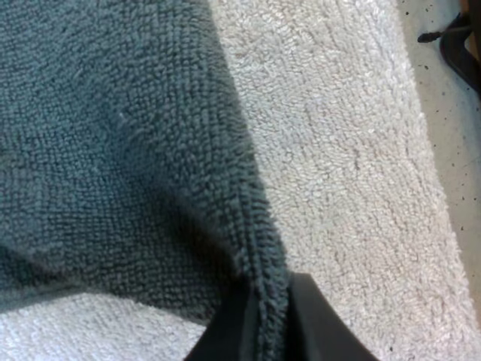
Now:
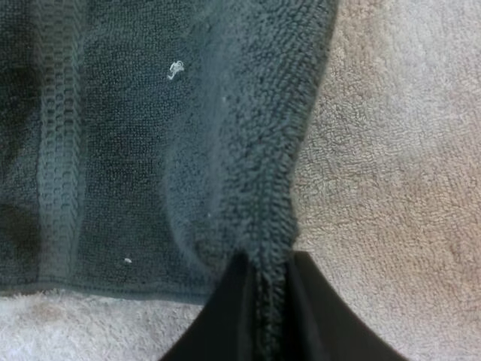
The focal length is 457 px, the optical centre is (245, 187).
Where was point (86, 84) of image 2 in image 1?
out of view
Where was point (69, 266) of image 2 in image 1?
out of view
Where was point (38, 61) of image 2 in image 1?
out of view
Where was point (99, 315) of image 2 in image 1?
out of view
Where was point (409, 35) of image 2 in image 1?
out of view
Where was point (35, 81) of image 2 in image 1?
out of view
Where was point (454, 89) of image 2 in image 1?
[253, 26]
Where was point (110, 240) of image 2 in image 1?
out of view
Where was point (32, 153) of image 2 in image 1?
out of view
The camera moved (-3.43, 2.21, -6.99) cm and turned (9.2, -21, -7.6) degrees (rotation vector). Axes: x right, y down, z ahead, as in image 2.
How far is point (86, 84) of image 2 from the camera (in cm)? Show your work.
Same point in image 1: out of view, so can't triangulate
Depth ~ 16.8 cm
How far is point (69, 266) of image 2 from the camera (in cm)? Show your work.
Same point in image 1: out of view, so can't triangulate
Depth ~ 16.5 cm
